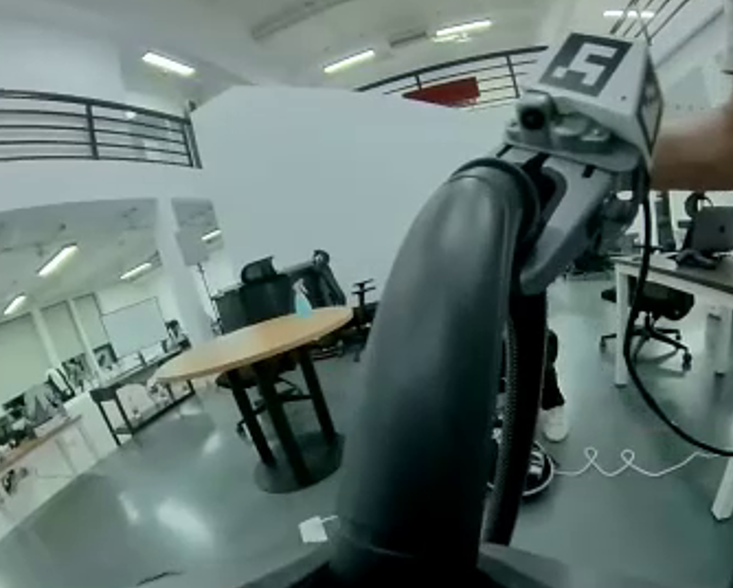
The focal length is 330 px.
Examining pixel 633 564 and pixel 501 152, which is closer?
pixel 501 152

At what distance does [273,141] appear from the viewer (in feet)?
13.747

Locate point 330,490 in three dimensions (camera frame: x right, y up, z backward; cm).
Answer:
(-18.8, -92.1, -138.1)

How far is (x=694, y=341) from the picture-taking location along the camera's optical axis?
1.895m

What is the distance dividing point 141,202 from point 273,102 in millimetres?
2023

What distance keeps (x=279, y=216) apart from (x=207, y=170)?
4.768ft

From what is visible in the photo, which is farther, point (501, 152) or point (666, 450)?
point (666, 450)

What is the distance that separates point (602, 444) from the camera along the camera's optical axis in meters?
1.187

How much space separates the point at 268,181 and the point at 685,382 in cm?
464.1

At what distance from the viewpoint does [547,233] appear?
0.607 ft

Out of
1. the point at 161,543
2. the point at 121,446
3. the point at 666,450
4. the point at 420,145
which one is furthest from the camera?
the point at 420,145

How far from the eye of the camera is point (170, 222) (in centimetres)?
395.6

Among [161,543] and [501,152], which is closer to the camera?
[501,152]

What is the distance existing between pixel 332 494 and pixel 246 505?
1.560 feet

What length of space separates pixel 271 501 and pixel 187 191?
4.278m

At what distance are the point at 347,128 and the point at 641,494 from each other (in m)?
4.255

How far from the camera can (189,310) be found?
3.939 metres

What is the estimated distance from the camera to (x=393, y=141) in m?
3.811

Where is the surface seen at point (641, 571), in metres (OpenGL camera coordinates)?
(0.824, -0.768, -0.556)

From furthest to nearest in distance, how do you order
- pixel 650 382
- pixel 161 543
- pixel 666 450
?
pixel 650 382 > pixel 161 543 > pixel 666 450

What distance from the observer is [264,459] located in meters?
1.758

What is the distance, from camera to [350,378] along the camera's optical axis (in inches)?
112.73

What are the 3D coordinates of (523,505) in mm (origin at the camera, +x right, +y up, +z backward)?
(596, -774, -986)
